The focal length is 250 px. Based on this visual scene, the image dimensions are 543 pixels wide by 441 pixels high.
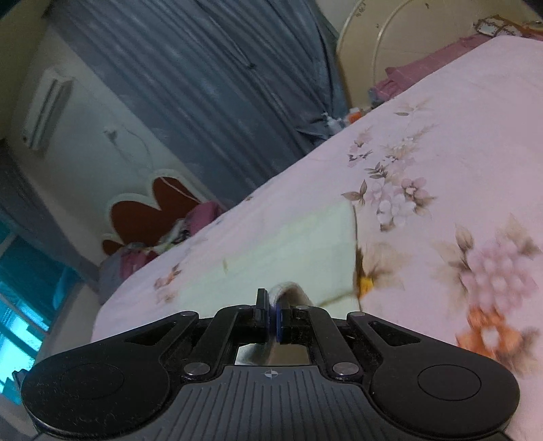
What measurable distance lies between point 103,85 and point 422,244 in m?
2.114

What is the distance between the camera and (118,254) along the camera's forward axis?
79.41 inches

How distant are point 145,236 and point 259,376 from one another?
7.919 feet

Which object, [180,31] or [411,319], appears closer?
[411,319]

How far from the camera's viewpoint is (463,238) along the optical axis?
21.6 centimetres

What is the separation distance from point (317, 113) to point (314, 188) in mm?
1202

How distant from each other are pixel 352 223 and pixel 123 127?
1907mm

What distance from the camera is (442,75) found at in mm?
419

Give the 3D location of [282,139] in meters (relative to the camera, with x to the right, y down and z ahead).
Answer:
(0.068, -0.611, 1.560)

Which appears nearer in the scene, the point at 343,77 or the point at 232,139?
the point at 343,77

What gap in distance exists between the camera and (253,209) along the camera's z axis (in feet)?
1.954

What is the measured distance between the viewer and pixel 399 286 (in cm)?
24.2

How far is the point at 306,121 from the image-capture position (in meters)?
1.493

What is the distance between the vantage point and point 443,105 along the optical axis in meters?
0.361

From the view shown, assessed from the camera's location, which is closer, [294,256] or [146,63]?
[294,256]

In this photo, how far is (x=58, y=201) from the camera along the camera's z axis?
2012mm

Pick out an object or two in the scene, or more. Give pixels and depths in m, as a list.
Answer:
- sheet [457,135]: 0.299 m
- red headboard [152,210]: 1.995 m

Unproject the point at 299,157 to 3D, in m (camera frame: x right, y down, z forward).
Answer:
(0.182, -0.504, 1.625)
